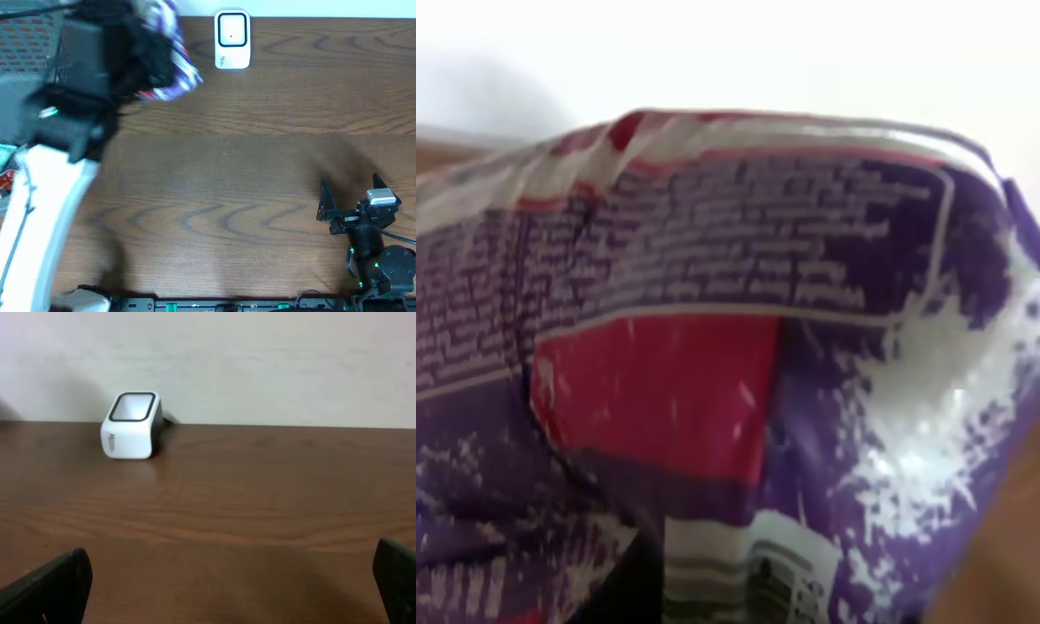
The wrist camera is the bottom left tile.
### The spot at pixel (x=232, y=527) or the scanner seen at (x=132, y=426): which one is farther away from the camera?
scanner seen at (x=132, y=426)

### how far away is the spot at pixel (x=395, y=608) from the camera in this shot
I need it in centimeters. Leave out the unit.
8.0

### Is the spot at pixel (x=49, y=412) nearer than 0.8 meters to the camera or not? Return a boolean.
true

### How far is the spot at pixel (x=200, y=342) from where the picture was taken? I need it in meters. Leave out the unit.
0.530

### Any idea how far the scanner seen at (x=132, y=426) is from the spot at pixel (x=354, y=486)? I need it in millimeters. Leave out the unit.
359

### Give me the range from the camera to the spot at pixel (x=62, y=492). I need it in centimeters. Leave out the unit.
42.8

